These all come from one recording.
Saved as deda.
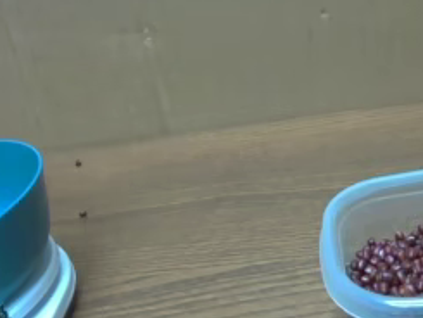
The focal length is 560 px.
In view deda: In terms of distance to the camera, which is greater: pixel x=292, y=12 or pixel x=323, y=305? Pixel x=292, y=12
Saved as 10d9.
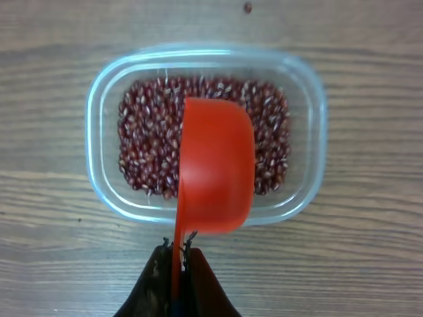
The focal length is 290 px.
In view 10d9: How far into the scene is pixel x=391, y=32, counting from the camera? Approximately 25.8cm
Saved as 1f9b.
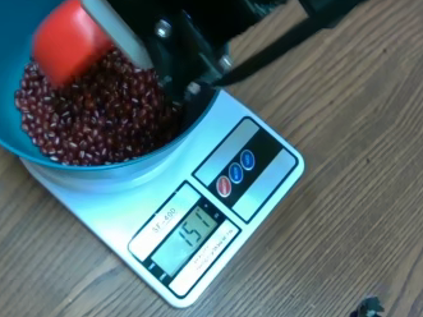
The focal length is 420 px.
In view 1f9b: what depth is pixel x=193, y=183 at Approximately 31.1cm
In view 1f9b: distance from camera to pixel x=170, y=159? Approximately 30.5cm
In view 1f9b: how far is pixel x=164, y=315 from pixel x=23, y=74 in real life Approximately 20.4cm
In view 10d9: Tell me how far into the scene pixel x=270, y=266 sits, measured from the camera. Approximately 27.8cm
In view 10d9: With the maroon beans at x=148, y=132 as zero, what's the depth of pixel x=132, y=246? Approximately 5.4cm
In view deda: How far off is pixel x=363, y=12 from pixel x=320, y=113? Approximately 12.1cm
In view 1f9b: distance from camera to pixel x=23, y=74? Approximately 29.2cm
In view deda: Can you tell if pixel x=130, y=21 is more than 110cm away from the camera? No
